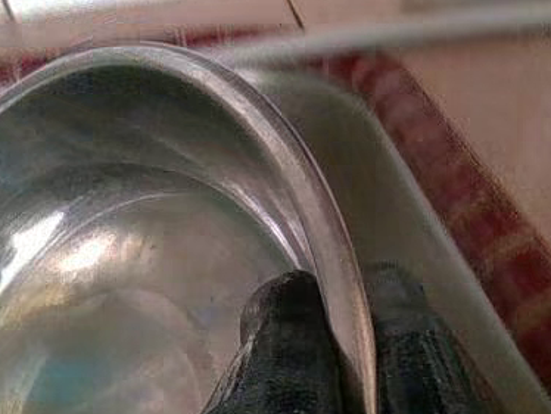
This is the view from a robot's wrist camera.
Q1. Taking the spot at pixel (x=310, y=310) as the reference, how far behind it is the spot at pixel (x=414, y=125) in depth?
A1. Roughly 5.5 in.

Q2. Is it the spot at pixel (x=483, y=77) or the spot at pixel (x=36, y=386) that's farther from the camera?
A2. The spot at pixel (x=483, y=77).

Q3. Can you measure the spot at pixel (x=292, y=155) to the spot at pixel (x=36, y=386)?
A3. Roughly 4.5 in.

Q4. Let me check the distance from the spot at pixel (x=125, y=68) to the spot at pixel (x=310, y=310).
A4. Roughly 2.5 in.

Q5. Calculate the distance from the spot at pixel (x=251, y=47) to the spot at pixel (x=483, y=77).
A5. Roughly 3.9 in.

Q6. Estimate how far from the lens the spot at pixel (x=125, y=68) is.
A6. Roughly 4.5 in.

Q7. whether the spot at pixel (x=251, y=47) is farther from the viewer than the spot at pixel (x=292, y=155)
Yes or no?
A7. Yes.

